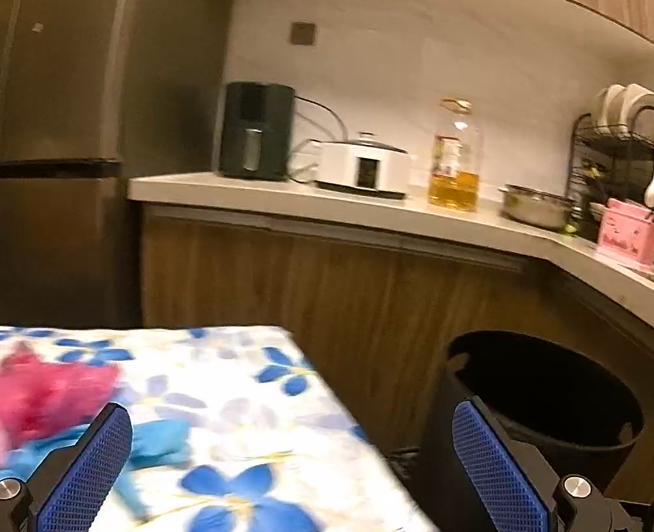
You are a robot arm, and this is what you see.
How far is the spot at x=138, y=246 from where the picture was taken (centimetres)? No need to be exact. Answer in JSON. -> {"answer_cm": 91}
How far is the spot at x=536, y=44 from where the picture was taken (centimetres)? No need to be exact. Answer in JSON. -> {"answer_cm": 118}
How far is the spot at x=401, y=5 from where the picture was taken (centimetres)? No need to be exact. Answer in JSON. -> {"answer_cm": 120}
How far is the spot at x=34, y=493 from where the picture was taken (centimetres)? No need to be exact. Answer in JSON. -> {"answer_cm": 6}
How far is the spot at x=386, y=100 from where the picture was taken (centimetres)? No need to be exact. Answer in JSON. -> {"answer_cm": 129}
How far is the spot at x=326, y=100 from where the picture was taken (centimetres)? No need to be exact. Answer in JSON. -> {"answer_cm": 130}
